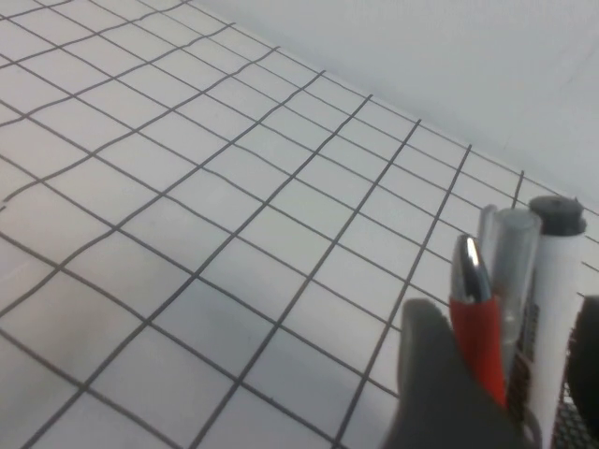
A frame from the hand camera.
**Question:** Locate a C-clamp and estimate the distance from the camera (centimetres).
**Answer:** No C-clamp in view, so I can't say.

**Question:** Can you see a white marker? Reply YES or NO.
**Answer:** YES

